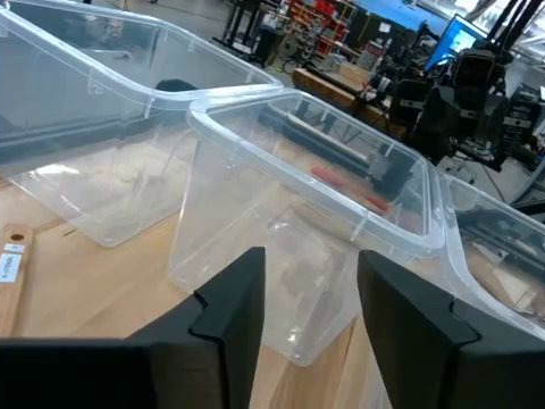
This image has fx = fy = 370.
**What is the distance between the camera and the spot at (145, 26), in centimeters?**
43.7 centimeters

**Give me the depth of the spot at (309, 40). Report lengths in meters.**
3.505 meters

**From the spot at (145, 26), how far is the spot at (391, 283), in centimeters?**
45.8 centimeters

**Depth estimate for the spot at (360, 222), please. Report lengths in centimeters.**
19.7 centimeters

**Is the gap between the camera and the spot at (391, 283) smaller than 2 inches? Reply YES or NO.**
NO

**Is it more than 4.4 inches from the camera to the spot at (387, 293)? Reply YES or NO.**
NO

